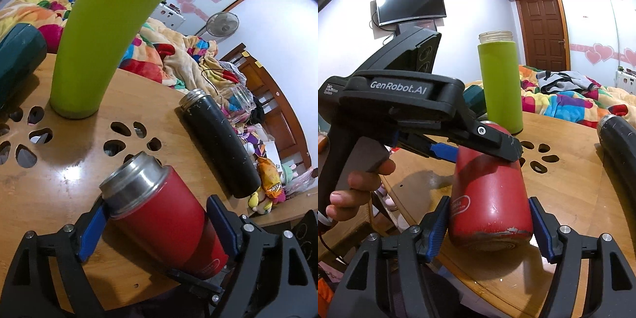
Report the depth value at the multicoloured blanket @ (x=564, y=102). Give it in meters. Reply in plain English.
0.444 metres, roughly.
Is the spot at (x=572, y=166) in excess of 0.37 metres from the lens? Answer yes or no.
no
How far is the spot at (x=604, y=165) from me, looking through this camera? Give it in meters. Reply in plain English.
I'd estimate 0.163 metres.
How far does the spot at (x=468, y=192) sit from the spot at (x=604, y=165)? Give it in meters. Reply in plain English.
My estimate is 0.203 metres.
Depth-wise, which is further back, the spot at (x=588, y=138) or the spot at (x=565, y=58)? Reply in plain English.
Farther: the spot at (x=565, y=58)
